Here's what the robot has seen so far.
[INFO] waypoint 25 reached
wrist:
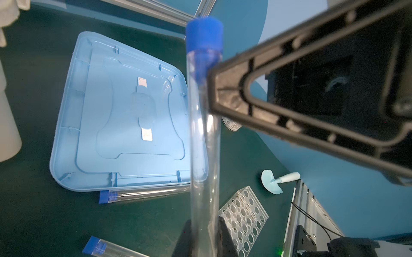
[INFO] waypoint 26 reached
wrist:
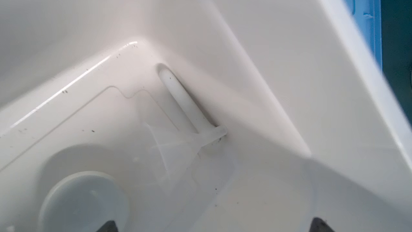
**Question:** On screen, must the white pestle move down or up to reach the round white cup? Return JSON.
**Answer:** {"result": "down"}

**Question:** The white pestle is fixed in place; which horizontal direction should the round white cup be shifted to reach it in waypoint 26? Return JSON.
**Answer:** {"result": "right"}

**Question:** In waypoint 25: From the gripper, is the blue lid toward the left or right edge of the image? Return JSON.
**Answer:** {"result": "left"}

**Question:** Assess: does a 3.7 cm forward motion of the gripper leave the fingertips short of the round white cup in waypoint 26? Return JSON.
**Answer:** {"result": true}

